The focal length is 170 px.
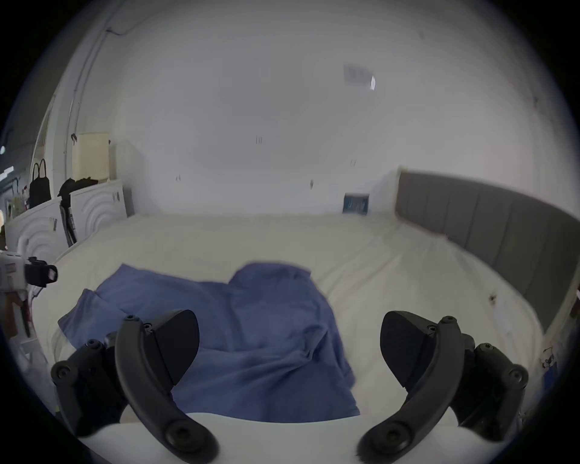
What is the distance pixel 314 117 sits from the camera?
3.058 feet

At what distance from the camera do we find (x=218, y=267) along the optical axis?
1.613 ft

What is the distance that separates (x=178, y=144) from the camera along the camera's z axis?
1.020m

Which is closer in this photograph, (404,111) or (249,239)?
(249,239)

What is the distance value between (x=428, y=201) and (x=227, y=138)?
4.174ft

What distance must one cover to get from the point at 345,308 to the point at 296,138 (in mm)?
1009

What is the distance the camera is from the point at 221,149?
103.3 centimetres

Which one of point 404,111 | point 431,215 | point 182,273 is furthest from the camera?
point 404,111

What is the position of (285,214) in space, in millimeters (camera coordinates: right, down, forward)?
(-33, -119, 1143)

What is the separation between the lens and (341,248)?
618 mm

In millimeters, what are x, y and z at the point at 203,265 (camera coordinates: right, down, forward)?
(-274, 106, 495)

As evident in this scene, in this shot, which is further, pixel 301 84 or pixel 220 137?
pixel 220 137

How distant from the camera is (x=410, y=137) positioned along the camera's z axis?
2.975 ft

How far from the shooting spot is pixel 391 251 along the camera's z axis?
1.853ft

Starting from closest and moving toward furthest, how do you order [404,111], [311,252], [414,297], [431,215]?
[414,297] → [311,252] → [431,215] → [404,111]

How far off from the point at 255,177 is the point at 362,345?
42.61 inches

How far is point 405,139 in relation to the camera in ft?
3.007

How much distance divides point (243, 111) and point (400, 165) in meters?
1.150

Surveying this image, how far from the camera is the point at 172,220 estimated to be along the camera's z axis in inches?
40.24

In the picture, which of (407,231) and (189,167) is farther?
(189,167)

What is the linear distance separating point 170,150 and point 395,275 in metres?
1.586

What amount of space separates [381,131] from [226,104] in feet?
3.542

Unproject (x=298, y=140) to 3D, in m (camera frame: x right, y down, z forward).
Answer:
(0.054, -0.588, 0.995)
